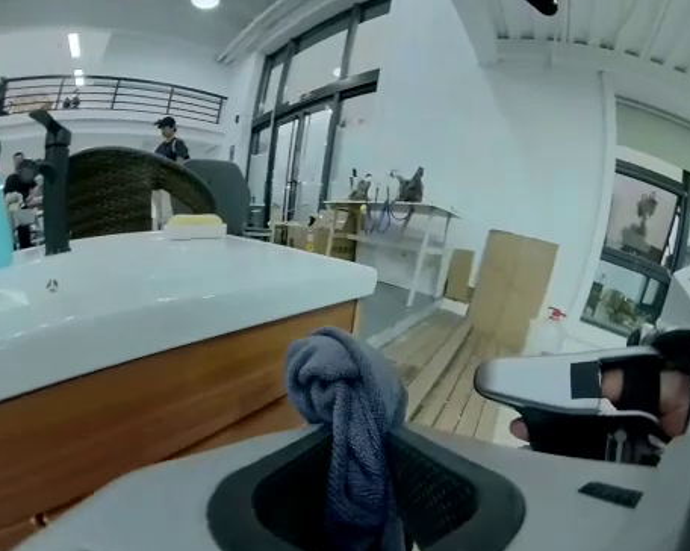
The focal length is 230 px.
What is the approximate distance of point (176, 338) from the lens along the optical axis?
0.321 ft

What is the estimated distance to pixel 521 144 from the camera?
5.200 ft

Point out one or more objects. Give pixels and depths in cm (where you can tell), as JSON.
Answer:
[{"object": "dark blue cloth", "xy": [348, 427], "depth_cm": 8.7}, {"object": "wooden cabinet", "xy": [73, 427]}]

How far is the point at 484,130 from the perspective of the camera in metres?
1.77

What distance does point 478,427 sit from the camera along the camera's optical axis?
0.75 m

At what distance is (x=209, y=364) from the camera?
0.379ft

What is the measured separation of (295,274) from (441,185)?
233.6 cm

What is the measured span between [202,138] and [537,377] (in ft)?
20.27

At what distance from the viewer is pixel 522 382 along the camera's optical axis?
9.8cm

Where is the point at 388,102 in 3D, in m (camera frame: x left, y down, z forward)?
(-0.464, -2.039, 2.384)

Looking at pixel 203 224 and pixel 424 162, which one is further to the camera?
pixel 424 162

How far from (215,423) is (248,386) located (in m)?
0.03

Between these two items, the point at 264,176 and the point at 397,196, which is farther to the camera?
the point at 264,176

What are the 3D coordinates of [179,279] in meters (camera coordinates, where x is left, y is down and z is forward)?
(0.106, -0.001, 0.131)

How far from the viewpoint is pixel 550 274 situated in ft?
4.97

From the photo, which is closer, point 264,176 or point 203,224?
point 203,224

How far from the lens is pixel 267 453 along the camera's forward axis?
0.221 ft

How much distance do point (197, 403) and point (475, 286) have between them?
2.21m
